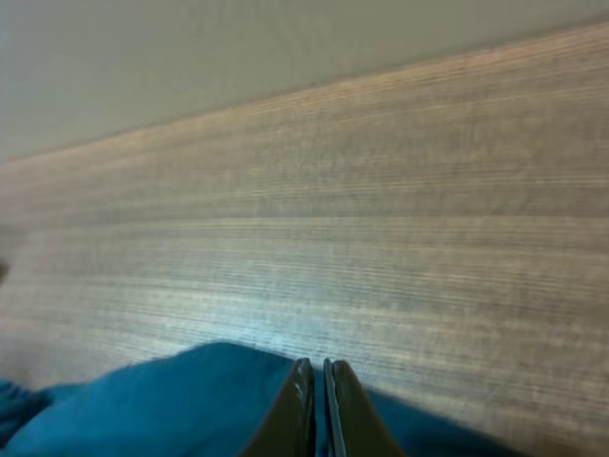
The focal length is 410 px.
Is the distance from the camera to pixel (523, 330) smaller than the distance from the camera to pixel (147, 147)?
yes
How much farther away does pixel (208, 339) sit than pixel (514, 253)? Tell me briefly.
About 5.2 centimetres.
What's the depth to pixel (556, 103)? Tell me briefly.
Maybe 15.9 centimetres.
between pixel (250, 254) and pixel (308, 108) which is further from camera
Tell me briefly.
Pixel (308, 108), I'd say.
